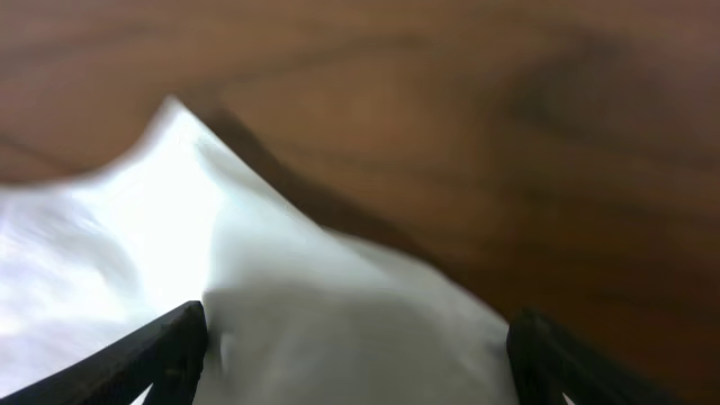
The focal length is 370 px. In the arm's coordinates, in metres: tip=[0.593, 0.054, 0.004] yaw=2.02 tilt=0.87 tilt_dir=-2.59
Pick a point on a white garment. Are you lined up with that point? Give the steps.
White garment: pixel (345, 326)
Going straight down, the gripper lands at: (359, 337)
Offset right in the image ≈ -0.004 m
Offset up in the image ≈ 0.003 m
Image right, in the arm's axes = (cos(yaw), sin(yaw)) = (cos(2.02), sin(2.02)) = (-0.434, 0.901)
Image up, in the arm's axes = (-sin(yaw), cos(yaw)) = (-0.901, -0.434)
Move = offset right × image right + offset up × image up = -0.004 × (-0.434, 0.901) + 0.003 × (-0.901, -0.434) = (-0.001, -0.005) m
New position = tip + move = (0.593, 0.054) + (-0.001, -0.005) = (0.592, 0.049) m
Distance to move = √((-0.001)² + (-0.005)²) = 0.005 m
Lined up (within 0.02 m)? 0.005 < 0.02, so yes
